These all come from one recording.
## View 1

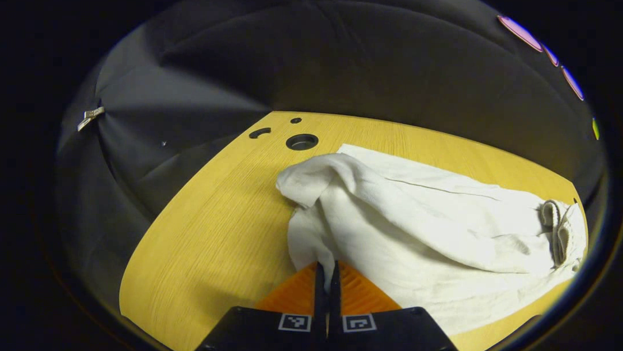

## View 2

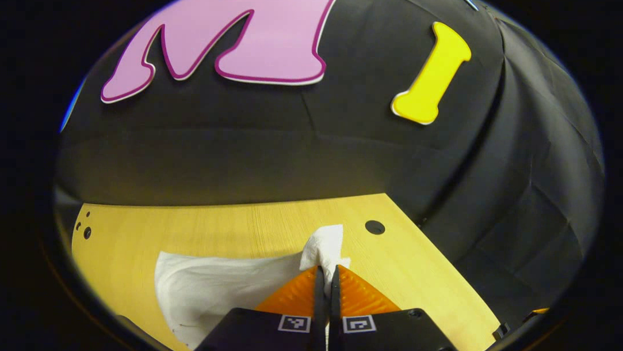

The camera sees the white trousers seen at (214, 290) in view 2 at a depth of twenty centimetres.
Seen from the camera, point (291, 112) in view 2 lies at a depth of twenty-six centimetres.
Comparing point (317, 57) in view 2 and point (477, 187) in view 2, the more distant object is point (477, 187) in view 2.
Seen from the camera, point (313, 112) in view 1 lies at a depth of forty centimetres.
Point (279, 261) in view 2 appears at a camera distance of twenty-nine centimetres.
